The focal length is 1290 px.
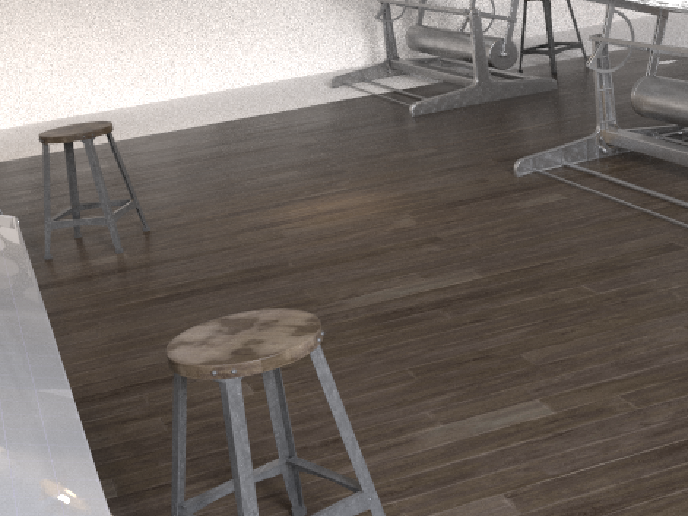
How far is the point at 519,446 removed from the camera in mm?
3141

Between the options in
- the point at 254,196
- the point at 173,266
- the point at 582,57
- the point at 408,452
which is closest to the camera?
the point at 408,452

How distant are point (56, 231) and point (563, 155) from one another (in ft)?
7.81

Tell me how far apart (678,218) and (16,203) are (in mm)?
3615

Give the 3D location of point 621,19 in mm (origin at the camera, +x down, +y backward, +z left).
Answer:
(-2053, -10954, -2391)

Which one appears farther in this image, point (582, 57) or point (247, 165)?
point (582, 57)

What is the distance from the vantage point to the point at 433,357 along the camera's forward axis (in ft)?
12.5

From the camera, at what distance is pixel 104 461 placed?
3450mm

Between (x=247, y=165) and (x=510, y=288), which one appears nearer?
(x=510, y=288)

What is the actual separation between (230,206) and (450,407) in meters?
2.87

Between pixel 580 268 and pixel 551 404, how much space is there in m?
1.17

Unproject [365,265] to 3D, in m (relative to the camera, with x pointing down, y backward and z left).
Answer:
(0.03, -4.86, -0.08)

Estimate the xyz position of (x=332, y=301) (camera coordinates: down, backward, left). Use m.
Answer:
(0.15, -4.48, 0.04)

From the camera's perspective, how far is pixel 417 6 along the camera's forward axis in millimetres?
9416

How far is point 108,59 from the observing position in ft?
32.2

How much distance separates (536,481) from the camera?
2.95 meters

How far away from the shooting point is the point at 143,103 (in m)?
9.95

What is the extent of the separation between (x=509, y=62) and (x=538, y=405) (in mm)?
4940

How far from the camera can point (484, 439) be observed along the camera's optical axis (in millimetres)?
3212

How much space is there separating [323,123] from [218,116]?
1156 mm

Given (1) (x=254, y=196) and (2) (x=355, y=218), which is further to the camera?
(1) (x=254, y=196)

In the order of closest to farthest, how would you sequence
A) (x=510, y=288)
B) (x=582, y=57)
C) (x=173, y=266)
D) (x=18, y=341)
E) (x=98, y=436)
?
1. (x=18, y=341)
2. (x=98, y=436)
3. (x=510, y=288)
4. (x=173, y=266)
5. (x=582, y=57)

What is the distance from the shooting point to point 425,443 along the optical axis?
3.24 m
